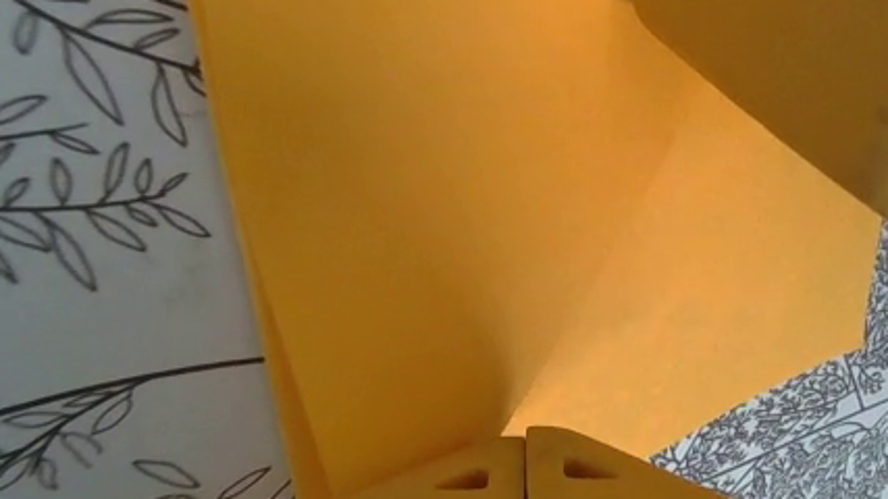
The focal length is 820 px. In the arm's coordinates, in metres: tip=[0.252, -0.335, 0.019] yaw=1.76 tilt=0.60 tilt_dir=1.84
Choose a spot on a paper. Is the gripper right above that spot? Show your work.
Paper: pixel (435, 86)
Going straight down, the gripper lands at: (486, 432)
Gap right in the picture ≈ -0.004 m
Gap up in the picture ≈ 0.046 m
Picture right, in the arm's axes = (cos(yaw), sin(yaw)) = (cos(1.76), sin(1.76)) = (-0.188, 0.982)
Picture up, in the arm's axes = (-sin(yaw), cos(yaw)) = (-0.982, -0.188)
Move = gap right × picture right + gap up × picture up = -0.004 × (-0.188, 0.982) + 0.046 × (-0.982, -0.188) = (-0.044, -0.013) m
Goal = tip + move = (0.252, -0.335) + (-0.044, -0.013) = (0.208, -0.348) m
Distance to move = √((-0.044)² + (-0.013)²) = 0.046 m
Lined up (within 0.02 m)? 0.046 ≥ 0.02, so no
